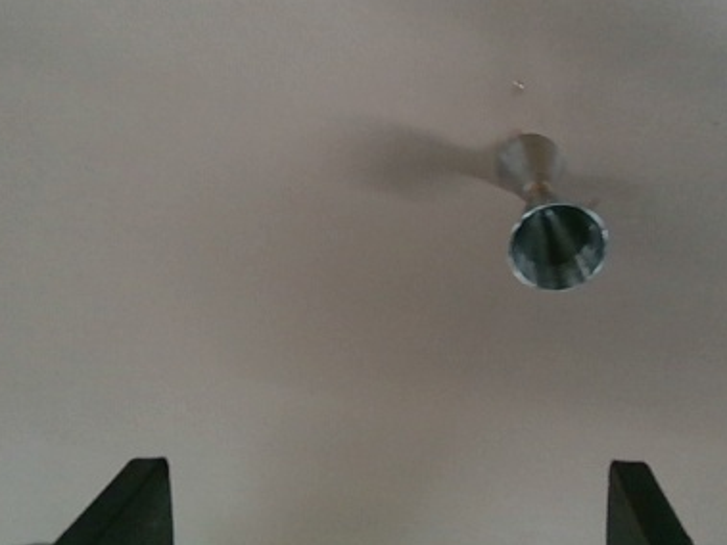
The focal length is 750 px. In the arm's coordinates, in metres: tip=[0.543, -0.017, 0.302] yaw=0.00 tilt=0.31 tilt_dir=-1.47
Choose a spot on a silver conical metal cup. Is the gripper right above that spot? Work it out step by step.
Silver conical metal cup: at (559, 238)
Spot straight below the gripper: (400, 130)
Gap right in the picture ≈ 0.079 m
Gap up in the picture ≈ -0.031 m
Picture right, in the arm's axes = (cos(yaw), sin(yaw)) = (cos(0.00), sin(0.00)) = (1.000, 0.000)
Picture up, in the arm's axes = (-sin(yaw), cos(yaw)) = (0.000, 1.000)
Move = gap right × picture right + gap up × picture up = 0.079 × (1.000, 0.000) + (-0.031) × (0.000, 1.000) = (0.079, -0.031) m
Target = tip + move = (0.543, -0.017) + (0.079, -0.031) = (0.622, -0.048) m
Length of the move = √(0.079² + (-0.031)²) = 0.085 m
Lined up (within 0.02 m)? 0.085 ≥ 0.02, so no
